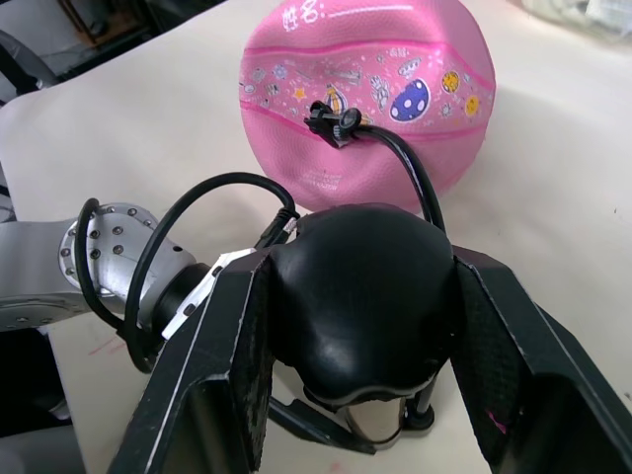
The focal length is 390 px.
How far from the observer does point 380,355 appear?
71 millimetres

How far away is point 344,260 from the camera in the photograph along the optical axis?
0.080 m

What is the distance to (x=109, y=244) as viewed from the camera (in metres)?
0.218

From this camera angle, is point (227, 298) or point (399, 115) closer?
point (227, 298)

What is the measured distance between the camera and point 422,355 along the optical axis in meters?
0.073

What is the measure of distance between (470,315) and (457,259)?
0.014 meters

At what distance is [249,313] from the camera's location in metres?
0.069

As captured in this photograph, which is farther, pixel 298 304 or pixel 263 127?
pixel 263 127

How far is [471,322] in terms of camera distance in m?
0.076

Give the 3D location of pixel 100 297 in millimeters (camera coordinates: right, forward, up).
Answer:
(-123, 215, -34)

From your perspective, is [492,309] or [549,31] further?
[549,31]

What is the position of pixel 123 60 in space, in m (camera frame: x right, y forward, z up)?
(-0.321, 0.623, 0.292)

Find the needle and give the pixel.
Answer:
(336,121)

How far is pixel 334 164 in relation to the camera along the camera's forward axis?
0.249 meters

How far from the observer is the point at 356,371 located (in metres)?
0.070

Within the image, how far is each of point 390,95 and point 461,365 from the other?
0.585 ft

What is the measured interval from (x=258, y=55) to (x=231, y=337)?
255 millimetres

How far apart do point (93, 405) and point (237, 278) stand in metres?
0.260
